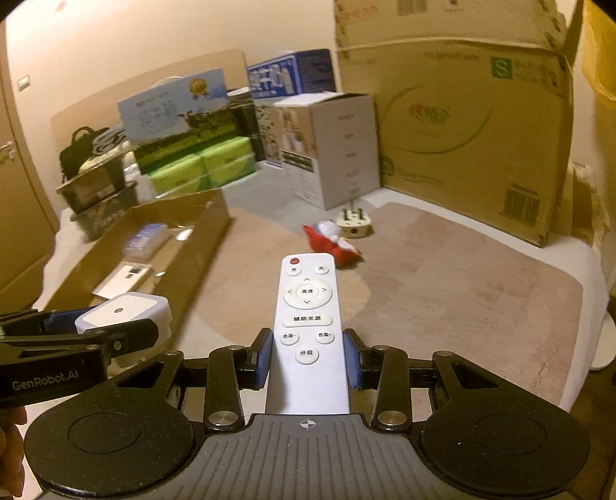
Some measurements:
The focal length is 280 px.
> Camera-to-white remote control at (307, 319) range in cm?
14.6
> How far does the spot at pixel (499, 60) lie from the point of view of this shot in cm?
22.4
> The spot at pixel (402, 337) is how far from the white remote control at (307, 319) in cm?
15.3
